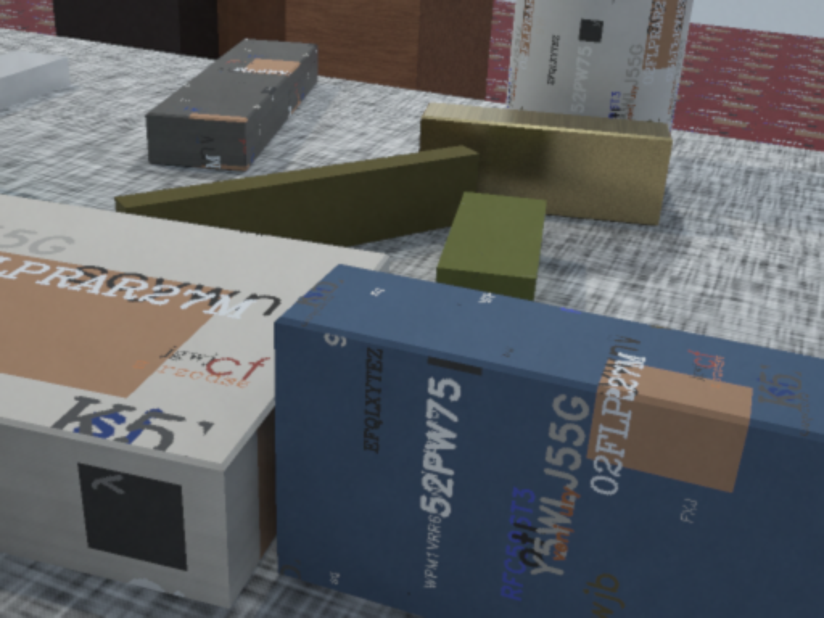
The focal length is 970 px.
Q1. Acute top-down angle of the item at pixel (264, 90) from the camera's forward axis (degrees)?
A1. about 4 degrees

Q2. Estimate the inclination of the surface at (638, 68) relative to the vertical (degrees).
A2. about 0 degrees

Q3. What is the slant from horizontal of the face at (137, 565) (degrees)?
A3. about 90 degrees

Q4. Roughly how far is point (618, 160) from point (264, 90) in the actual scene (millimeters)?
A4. about 155 mm

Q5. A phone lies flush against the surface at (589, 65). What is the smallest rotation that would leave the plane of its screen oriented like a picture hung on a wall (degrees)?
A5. about 0 degrees

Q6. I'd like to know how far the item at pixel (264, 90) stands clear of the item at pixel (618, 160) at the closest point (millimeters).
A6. about 68 mm

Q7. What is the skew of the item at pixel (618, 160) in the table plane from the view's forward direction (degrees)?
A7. about 83 degrees

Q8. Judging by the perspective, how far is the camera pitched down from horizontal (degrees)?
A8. about 26 degrees

